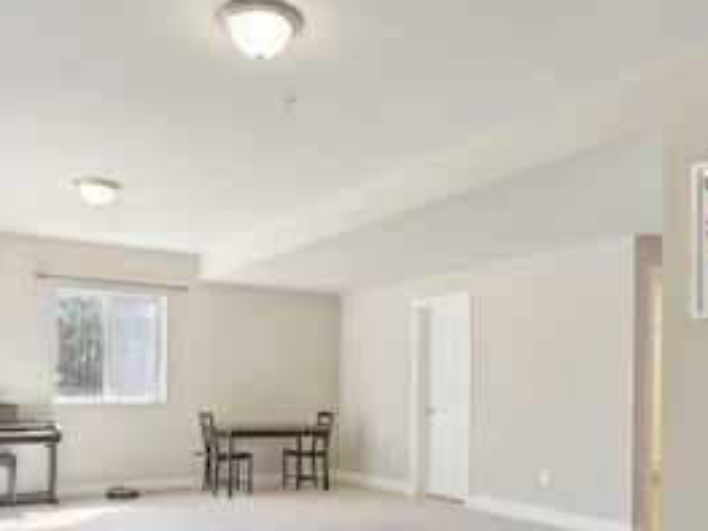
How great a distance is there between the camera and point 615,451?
18.5ft

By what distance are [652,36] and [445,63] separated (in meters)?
0.84

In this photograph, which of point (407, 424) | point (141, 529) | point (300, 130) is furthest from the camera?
point (407, 424)

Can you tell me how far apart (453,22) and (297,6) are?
2.01 feet

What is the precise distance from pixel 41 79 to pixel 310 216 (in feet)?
9.20

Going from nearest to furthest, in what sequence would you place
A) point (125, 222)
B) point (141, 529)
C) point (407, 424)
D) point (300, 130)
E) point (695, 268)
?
point (695, 268) < point (300, 130) < point (141, 529) < point (125, 222) < point (407, 424)

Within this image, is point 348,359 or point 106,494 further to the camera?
point 348,359

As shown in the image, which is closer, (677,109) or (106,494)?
(677,109)

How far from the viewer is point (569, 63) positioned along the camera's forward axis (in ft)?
11.5

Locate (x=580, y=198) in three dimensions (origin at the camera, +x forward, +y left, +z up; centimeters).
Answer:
(465, -133, 37)

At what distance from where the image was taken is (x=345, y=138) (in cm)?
451

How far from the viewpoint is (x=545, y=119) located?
4026 mm

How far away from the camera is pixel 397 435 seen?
8.09 m

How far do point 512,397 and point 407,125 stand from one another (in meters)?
3.26

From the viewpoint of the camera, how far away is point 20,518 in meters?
5.97

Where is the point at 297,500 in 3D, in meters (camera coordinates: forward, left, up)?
(7.23, 0.55, -2.30)

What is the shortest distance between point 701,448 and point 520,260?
12.6 feet

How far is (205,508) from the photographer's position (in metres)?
6.64

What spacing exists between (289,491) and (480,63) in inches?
217

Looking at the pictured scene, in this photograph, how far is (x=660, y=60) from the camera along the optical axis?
3.45 metres

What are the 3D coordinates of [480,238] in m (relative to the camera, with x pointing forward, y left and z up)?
(5.93, -0.95, 0.17)

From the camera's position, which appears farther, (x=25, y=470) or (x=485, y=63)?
(x=25, y=470)

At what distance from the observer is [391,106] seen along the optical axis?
13.2 ft
